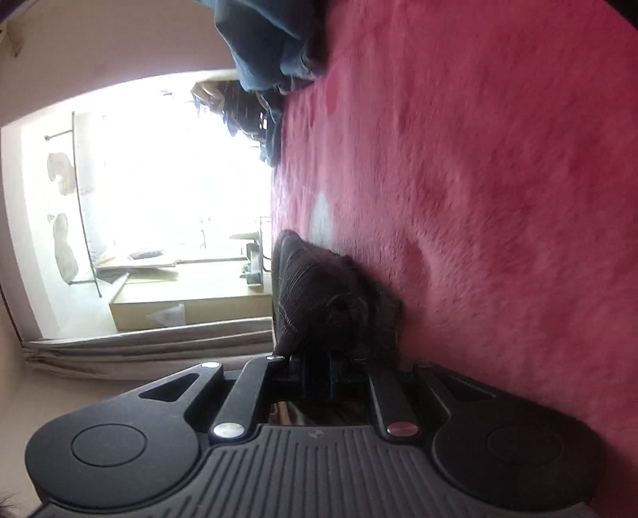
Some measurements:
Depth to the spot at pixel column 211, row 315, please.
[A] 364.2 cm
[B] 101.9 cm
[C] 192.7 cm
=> C
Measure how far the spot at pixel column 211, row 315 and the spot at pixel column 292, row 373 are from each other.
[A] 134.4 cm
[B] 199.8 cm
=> B
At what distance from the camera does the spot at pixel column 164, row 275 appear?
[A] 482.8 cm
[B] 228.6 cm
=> B
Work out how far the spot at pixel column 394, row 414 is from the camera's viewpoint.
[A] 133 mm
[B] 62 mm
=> B
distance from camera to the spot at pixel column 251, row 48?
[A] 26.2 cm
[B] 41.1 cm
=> A
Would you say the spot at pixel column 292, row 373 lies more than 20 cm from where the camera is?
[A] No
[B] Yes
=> A
